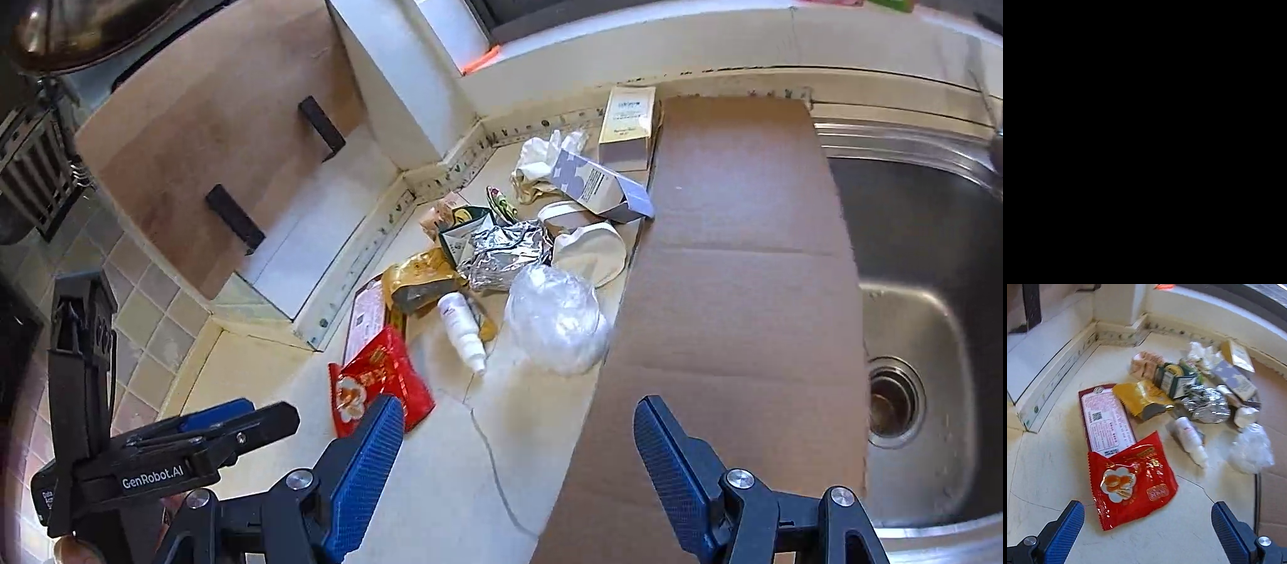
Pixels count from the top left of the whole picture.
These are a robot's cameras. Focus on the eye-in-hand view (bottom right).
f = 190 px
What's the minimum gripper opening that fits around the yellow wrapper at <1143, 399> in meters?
0.063 m
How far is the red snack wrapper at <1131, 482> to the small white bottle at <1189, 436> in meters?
0.096 m
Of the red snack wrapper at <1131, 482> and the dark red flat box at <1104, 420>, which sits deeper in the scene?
the dark red flat box
